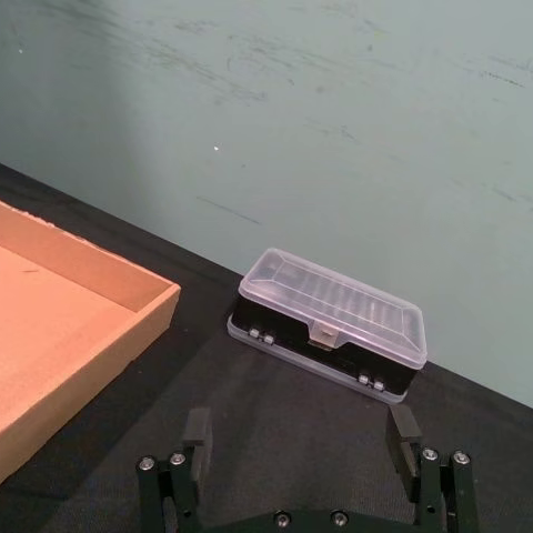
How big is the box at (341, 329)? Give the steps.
Physical size: about 15.1 cm
Endpoints: (238, 287), (424, 363)
Apparent size = sqrt((424 - 238)^2 + (363 - 287)^2) = 201 px
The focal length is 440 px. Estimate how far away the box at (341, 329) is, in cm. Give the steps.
Depth = focal length * physical size / apparent size = 440 * 15.1 / 201 = 33.1 cm
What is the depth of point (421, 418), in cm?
35.4
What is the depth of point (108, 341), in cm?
24.6
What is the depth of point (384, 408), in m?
0.339
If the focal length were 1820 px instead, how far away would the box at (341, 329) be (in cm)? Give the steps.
Depth = focal length * physical size / apparent size = 1820 * 15.1 / 201 = 136.7 cm
